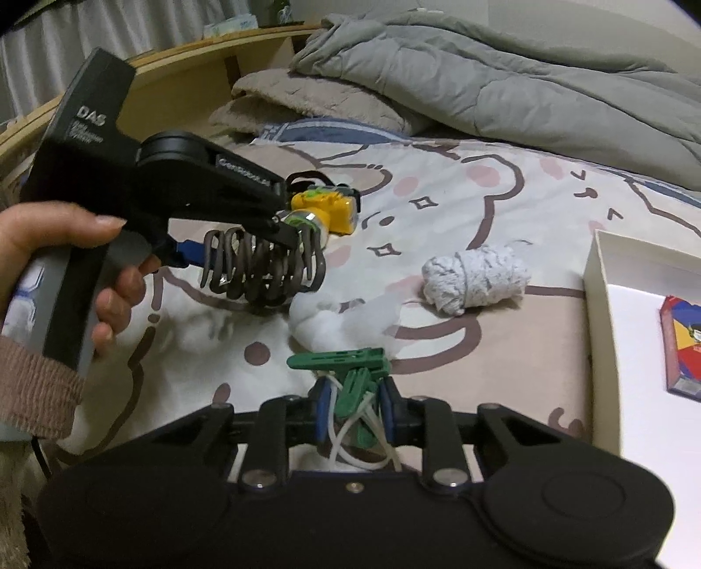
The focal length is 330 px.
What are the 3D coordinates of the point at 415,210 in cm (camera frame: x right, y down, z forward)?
(6.7, -10.8, 36.3)

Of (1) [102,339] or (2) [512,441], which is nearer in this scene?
(2) [512,441]

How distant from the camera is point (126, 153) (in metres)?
0.105

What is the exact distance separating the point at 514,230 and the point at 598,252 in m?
0.117

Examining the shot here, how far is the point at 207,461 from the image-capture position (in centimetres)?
6.1

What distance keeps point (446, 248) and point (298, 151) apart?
37.7cm

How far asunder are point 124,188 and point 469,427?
16.9cm

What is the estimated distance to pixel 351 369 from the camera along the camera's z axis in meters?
0.135

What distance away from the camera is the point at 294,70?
56.7cm

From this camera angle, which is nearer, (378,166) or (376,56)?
(378,166)

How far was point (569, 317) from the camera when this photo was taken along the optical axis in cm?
21.4

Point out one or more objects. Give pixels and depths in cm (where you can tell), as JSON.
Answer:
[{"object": "white box", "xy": [595, 306], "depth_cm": 19.0}, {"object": "coil", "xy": [263, 271], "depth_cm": 23.5}, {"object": "rolled grey-white cloth", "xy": [477, 279], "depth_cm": 21.7}, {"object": "sheet", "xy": [504, 341], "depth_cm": 21.0}, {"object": "grey duvet", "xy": [504, 87], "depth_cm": 50.3}, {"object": "colourful card", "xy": [684, 345]}]

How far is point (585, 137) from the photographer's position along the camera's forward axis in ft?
1.439

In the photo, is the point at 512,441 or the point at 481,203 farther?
the point at 481,203

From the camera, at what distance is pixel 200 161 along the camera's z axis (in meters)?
0.123

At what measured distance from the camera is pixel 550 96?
1.522ft

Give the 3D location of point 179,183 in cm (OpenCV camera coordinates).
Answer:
(-8.3, -5.6, 12.8)

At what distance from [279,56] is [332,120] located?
54.8 centimetres
